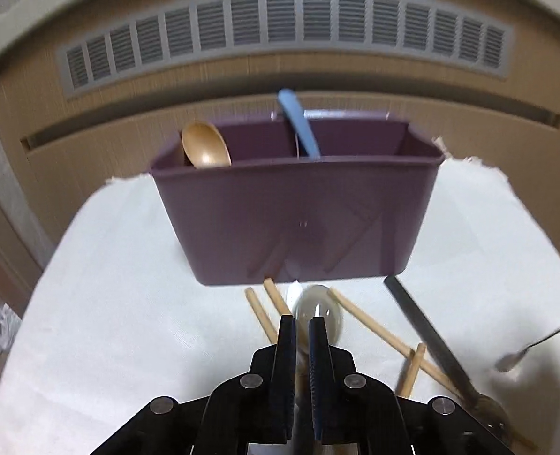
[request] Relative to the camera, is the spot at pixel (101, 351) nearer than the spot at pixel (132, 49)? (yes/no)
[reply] Yes.
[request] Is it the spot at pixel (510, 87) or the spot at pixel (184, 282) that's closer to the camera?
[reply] It looks like the spot at pixel (184, 282) is nearer.
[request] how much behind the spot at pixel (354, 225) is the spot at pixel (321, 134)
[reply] Estimated 36 mm.
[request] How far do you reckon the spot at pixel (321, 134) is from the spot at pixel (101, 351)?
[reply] Close to 241 mm.
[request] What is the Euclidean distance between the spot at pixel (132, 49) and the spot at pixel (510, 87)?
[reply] Best guess: 480 mm.
